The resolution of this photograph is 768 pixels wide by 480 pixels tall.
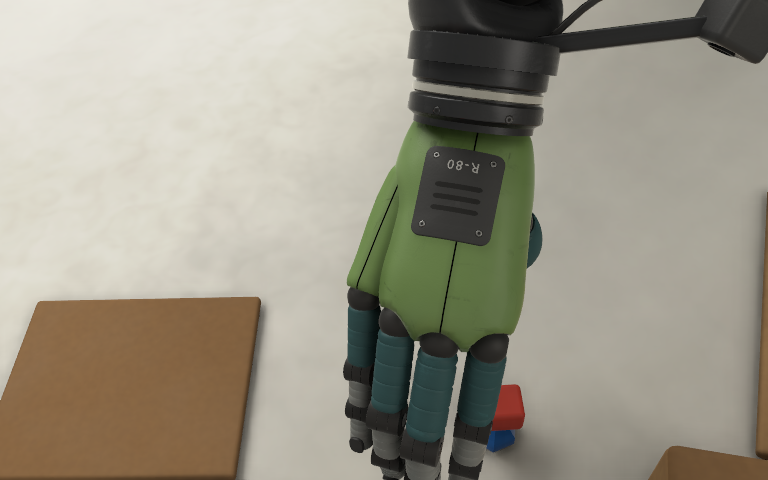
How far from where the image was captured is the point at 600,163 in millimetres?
580

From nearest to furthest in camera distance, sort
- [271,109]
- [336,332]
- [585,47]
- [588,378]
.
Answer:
1. [585,47]
2. [588,378]
3. [336,332]
4. [271,109]

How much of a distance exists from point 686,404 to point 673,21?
25.4 centimetres

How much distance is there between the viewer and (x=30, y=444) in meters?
0.45

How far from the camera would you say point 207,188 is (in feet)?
1.92

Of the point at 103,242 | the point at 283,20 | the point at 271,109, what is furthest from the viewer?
the point at 283,20

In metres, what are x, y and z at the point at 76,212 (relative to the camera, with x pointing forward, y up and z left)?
(0.577, 0.022, 0.244)

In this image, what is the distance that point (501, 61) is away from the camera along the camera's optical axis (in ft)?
0.95

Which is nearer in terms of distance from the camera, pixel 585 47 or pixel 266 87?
pixel 585 47

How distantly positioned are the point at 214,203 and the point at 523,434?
0.30 m

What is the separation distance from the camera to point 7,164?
0.62 m

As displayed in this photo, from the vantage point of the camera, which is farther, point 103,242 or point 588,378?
point 103,242

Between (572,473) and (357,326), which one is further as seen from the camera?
(572,473)

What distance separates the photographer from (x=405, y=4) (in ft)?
2.41

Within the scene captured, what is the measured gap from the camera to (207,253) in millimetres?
543

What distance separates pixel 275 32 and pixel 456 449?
506 millimetres

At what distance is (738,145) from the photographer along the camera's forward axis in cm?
58.4

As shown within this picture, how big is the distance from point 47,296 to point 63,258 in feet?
0.11

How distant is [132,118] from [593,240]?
1.338ft

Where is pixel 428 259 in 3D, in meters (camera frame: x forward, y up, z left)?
(0.304, -0.008, -0.019)

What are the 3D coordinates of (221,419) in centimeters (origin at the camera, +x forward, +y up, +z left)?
(44.9, -11.1, 10.0)

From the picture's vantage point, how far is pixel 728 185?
55.8cm

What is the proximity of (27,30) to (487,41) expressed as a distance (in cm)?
62.3
